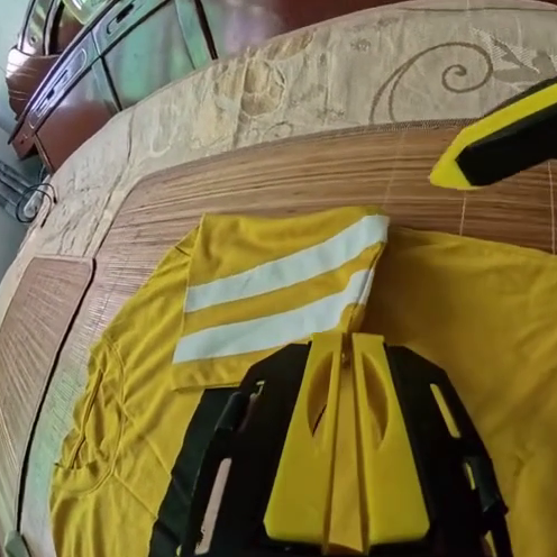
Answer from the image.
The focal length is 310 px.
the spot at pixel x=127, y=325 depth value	35 centimeters
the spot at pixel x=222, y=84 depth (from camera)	45 centimeters
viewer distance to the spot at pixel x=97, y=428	30 centimeters
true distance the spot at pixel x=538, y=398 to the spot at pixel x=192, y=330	27 centimeters
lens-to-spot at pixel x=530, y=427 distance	12 centimeters
